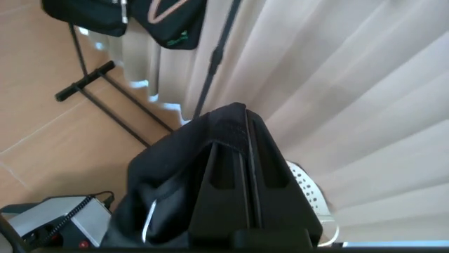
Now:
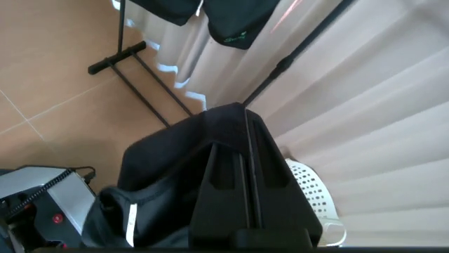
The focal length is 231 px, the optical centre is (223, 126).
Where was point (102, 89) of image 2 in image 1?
[72, 114]
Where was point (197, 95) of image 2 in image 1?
[172, 105]
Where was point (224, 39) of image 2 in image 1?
[166, 42]
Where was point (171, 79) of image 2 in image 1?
[144, 94]
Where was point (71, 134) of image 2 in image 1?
[42, 164]
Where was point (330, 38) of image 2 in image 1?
[268, 20]
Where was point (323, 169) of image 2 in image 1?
[307, 163]
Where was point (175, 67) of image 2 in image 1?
[146, 81]
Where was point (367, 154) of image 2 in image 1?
[342, 140]
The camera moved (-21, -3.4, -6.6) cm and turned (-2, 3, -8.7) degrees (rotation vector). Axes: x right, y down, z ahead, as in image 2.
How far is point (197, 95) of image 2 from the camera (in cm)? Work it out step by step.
Same point in image 1: (172, 105)
Lens distortion: small
Corrected for the turn = (172, 105) rotated by (2, -3, 8.7) degrees = (163, 88)
Shift in x = 163 - 197 = -34 px
Pixels from centre = 163 - 223 = -60 px
Depth = (focal length * move right - pixels from centre * move ahead) / shift = (231 * (-21) - (-60) * (-6.6)) / (-34) = (-4851 - 396) / (-34) = -5247 / (-34) = 154.3 cm
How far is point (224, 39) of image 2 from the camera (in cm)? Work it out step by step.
Same point in image 1: (166, 42)
Lens distortion: small
Corrected for the turn = (166, 42) rotated by (2, -3, 8.7) degrees = (167, 23)
Shift in x = 167 - 224 = -57 px
Pixels from centre = 167 - 223 = -56 px
Depth = (focal length * move right - pixels from centre * move ahead) / shift = (231 * (-21) - (-56) * (-6.6)) / (-57) = (-4851 - 369.6) / (-57) = -5220.6 / (-57) = 91.6 cm
